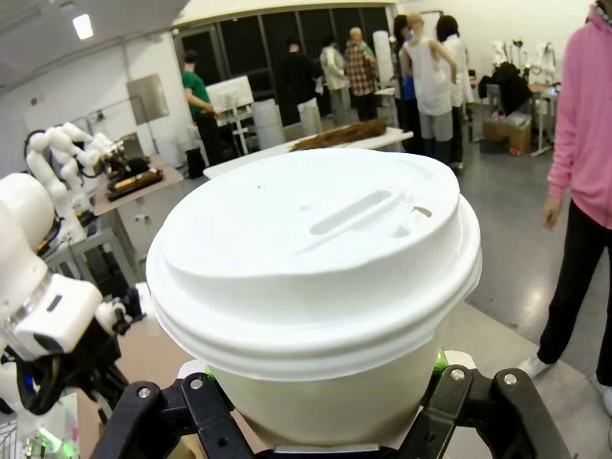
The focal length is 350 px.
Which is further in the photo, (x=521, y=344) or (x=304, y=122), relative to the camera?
(x=304, y=122)

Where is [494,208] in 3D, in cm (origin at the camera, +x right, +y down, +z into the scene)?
(163.3, -24.9, 270.8)

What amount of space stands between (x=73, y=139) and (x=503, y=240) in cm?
324.4

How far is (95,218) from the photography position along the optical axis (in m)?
2.11

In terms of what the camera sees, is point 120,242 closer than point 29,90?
Yes

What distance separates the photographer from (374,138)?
6.472 ft

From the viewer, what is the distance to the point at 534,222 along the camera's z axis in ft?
7.89

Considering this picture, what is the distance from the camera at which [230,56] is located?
215.15 inches

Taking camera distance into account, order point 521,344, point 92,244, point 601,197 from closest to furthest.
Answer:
point 601,197
point 521,344
point 92,244

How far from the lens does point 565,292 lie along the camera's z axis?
101.1cm

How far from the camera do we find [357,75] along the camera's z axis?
4442 mm

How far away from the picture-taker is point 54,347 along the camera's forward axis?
0.749 ft

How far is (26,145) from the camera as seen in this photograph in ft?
5.01

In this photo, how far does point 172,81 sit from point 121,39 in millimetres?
1199

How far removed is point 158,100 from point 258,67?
6.205 feet

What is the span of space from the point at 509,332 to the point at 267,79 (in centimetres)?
579.6

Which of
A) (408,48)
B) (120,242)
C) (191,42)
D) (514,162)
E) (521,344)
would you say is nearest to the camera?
(521,344)

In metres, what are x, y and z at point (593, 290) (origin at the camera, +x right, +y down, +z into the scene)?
(1.767, 0.323, 1.599)

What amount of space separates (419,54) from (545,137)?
2495mm

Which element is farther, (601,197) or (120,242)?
(120,242)

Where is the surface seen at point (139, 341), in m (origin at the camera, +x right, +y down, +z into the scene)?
(-0.428, 0.267, 0.796)

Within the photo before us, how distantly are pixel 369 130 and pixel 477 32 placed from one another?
3965mm

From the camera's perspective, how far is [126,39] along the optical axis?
178.17 inches
